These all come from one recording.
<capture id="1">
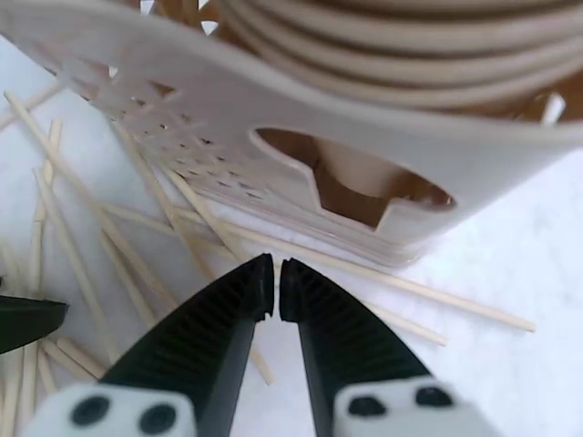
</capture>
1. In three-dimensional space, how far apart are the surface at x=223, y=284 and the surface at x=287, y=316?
Around 0.026 m.
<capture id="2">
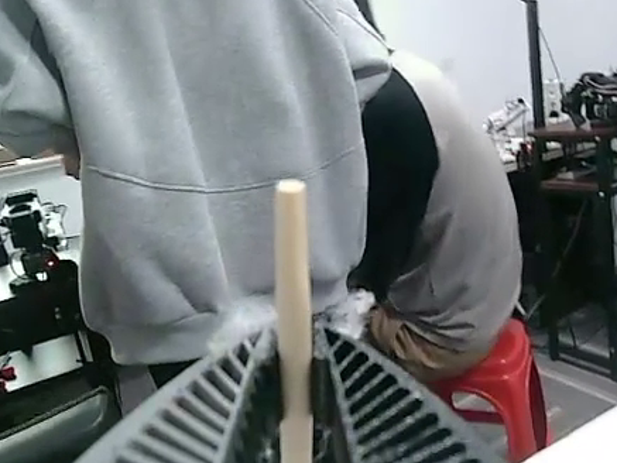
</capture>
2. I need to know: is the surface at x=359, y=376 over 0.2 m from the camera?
No.
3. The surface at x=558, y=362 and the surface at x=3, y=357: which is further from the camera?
The surface at x=558, y=362.
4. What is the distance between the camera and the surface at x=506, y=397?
Around 1.289 m.
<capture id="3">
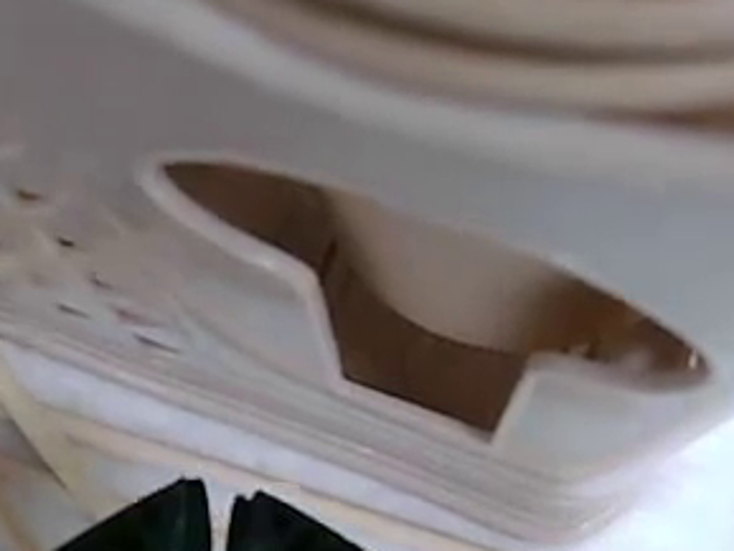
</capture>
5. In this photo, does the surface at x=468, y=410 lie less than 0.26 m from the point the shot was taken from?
Yes.
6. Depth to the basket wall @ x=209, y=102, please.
Around 0.081 m.
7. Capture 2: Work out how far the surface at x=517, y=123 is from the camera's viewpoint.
Around 2.157 m.
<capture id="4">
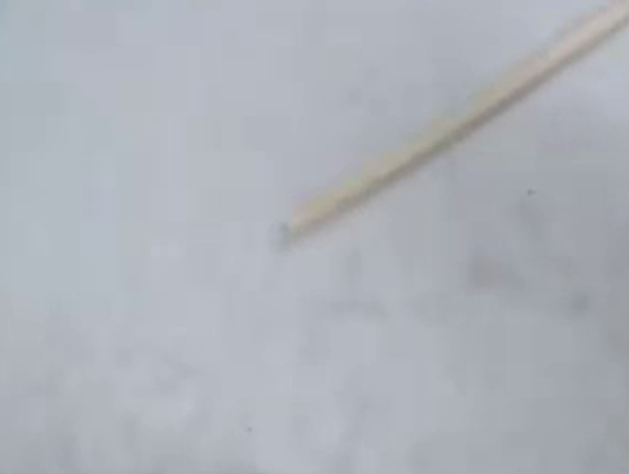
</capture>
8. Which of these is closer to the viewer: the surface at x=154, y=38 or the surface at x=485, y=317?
The surface at x=485, y=317.
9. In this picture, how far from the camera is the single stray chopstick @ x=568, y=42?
Around 0.251 m.
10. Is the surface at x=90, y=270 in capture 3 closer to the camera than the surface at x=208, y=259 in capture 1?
Yes.
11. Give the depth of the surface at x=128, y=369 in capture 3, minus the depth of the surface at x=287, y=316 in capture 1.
0.086 m.
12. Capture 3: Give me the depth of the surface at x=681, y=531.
Around 0.211 m.
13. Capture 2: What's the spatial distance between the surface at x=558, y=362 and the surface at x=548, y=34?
Around 1.293 m.
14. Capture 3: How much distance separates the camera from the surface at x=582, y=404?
Around 0.123 m.
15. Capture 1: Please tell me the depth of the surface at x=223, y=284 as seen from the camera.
Around 0.120 m.
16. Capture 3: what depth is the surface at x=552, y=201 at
Around 0.075 m.
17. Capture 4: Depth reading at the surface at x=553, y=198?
Around 0.229 m.
